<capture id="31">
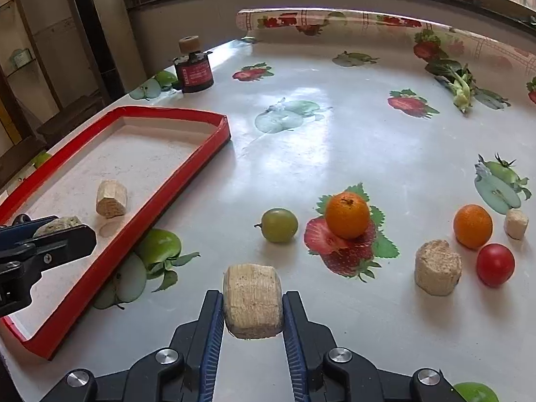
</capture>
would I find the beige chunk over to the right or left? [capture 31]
Right
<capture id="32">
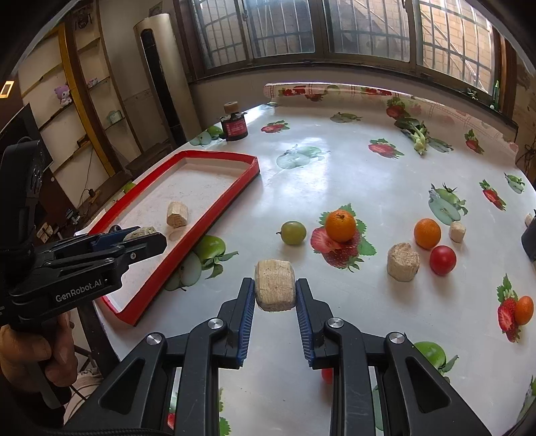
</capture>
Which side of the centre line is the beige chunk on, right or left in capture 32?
Right
